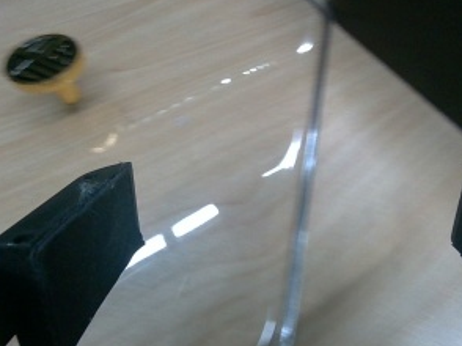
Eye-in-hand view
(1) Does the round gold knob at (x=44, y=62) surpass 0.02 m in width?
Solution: Yes.
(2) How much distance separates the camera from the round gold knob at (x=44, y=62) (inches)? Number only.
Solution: 5.9
